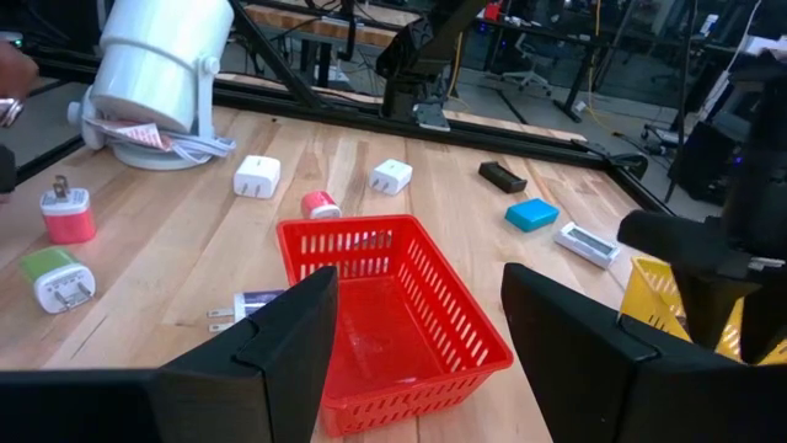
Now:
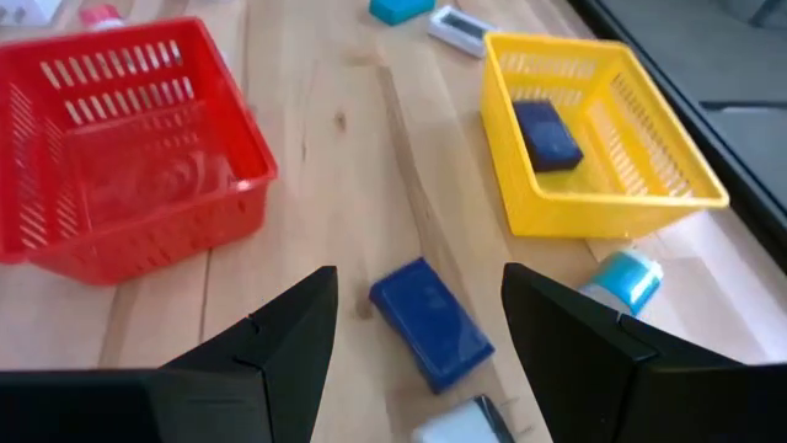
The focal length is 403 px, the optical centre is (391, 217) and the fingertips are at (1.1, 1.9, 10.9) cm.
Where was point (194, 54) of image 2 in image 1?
[402, 241]
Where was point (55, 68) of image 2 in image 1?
[309, 240]
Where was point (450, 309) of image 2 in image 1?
out of view
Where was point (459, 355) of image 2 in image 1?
out of view
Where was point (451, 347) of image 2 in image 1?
out of view
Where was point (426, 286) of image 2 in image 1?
out of view
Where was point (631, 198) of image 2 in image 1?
out of view
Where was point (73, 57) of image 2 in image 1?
[323, 234]
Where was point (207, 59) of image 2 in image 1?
[417, 247]
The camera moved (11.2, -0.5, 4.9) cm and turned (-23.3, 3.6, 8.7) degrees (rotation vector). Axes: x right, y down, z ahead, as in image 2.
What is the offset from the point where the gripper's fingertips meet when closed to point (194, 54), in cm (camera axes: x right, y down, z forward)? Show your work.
Match in image 1: (402, 241)
Lens distortion: small
Corrected for the turn = (402, 241) rotated by (23.3, -3.6, -8.7) degrees = (367, 72)
Disparity in x = 367 - 194 = 173 px
Pixels from centre = 367 - 391 = -24 px
Depth = (focal length * move right - pixels from centre * move ahead) / disparity = (403 * 11.2 - (-24) * 4.9) / 173 = (4513.6 - (-117.6)) / 173 = 4631.2 / 173 = 26.8 cm
Right of the camera ≈ -13.2 cm
Down from the camera ≈ -11.0 cm
Offset = (right, down, depth) - fingertips = (-13.2, -11.0, 26.8) - (1.1, 1.9, 10.9) = (-14.3, -12.9, 15.9) cm
Between the fingers? no
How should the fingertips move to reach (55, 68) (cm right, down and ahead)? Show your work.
Match in image 1: (309, 240)
Lens distortion: small
Corrected for the turn = (309, 240) rotated by (23.3, -3.6, -8.7) degrees = (268, 85)
Disparity in x = 268 - 55 = 213 px
Pixels from centre = 268 - 391 = -123 px
Depth = (focal length * move right - pixels from centre * move ahead) / disparity = (403 * 11.2 - (-123) * 4.9) / 213 = (4513.6 - (-602.7)) / 213 = 5116.3 / 213 = 24.0 cm
Right of the camera ≈ -20.3 cm
Down from the camera ≈ -9.0 cm
Offset = (right, down, depth) - fingertips = (-20.3, -9.0, 24.0) - (1.1, 1.9, 10.9) = (-21.4, -10.9, 13.1) cm
Between the fingers? no
